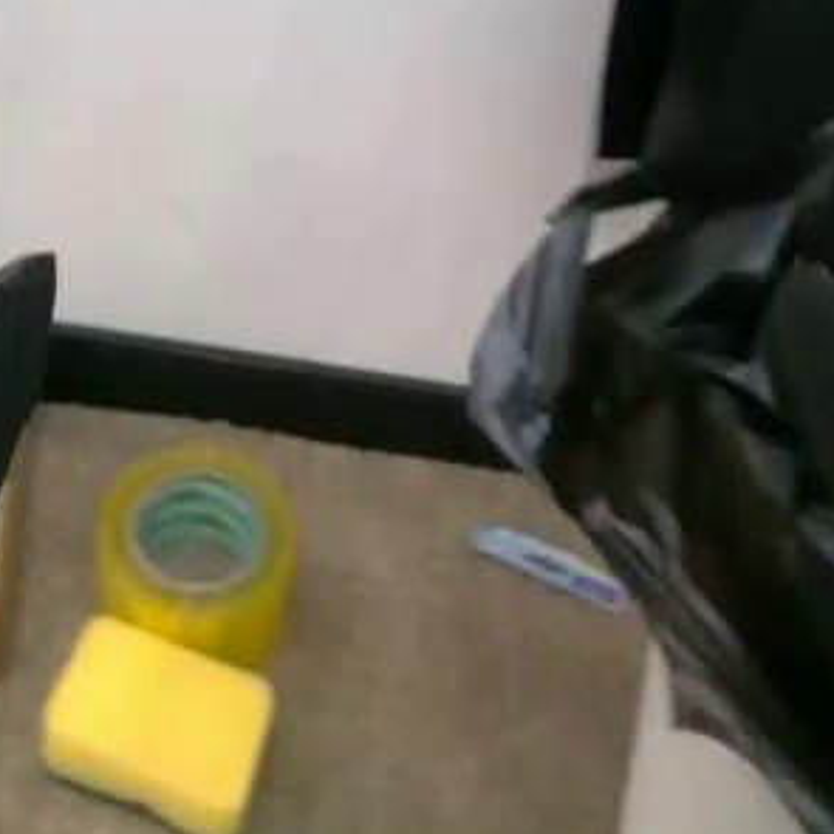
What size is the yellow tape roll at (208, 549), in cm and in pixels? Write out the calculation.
True size ≈ 12.4 cm
Edge pixels: (99, 508), (289, 579)
Size in the image = √((289 − 99)² + (579 − 508)²) = 203 px
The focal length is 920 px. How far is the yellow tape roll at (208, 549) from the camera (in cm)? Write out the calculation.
Depth = focal length × true size / size in the image = 920 × 12.4 / 203 = 56.2 cm
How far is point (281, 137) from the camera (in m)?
0.62
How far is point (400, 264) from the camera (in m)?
0.66
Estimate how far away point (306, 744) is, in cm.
52.8
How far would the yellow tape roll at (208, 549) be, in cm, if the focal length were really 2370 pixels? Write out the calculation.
Depth = focal length × true size / size in the image = 2370 × 12.4 / 203 = 144.8 cm
